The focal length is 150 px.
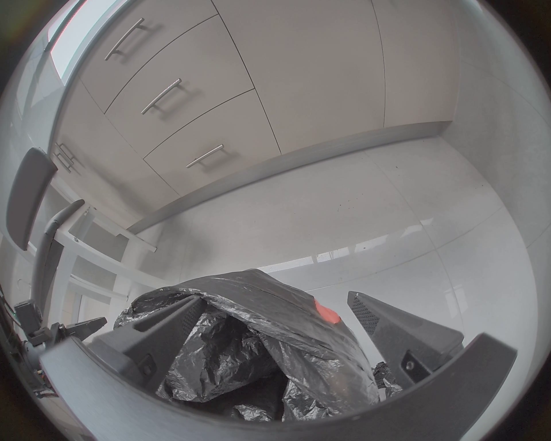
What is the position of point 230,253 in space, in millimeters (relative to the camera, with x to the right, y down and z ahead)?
(-146, 105, 465)

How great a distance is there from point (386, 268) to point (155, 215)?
1071 mm

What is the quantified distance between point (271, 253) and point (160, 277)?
1.687 ft

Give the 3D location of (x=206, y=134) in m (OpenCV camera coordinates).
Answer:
(-0.214, -0.266, 0.396)

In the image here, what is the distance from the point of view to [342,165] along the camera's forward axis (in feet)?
1.71

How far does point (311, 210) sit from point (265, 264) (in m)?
0.21

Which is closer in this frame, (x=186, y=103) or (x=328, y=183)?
(x=186, y=103)

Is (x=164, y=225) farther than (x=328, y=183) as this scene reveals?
Yes

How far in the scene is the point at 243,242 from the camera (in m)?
0.47

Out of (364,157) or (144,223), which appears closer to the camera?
(364,157)

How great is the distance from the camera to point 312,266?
35.8cm

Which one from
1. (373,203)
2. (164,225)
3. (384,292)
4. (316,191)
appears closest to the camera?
(384,292)

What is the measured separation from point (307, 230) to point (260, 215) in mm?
179

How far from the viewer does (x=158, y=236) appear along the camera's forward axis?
2.285ft

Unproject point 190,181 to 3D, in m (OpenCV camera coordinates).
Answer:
(-0.336, -0.153, 0.531)

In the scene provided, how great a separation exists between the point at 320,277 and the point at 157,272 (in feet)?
2.21

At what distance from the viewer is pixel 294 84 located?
12.13 inches

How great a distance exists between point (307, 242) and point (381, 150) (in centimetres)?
51.0

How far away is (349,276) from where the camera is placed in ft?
1.03

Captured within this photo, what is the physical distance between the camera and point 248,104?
344 millimetres

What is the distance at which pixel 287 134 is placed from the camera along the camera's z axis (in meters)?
0.43

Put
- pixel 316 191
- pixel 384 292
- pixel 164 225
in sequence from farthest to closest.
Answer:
pixel 164 225 > pixel 316 191 > pixel 384 292

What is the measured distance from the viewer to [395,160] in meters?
0.45
